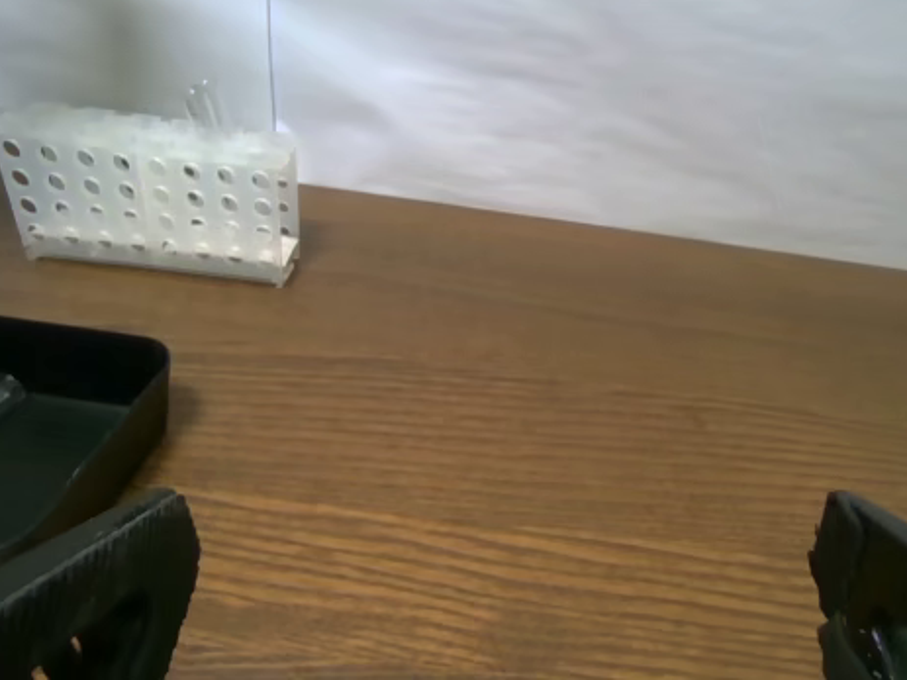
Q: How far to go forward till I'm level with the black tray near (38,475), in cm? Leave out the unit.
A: 12.5
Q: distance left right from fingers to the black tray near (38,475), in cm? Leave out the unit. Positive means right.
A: -22.4
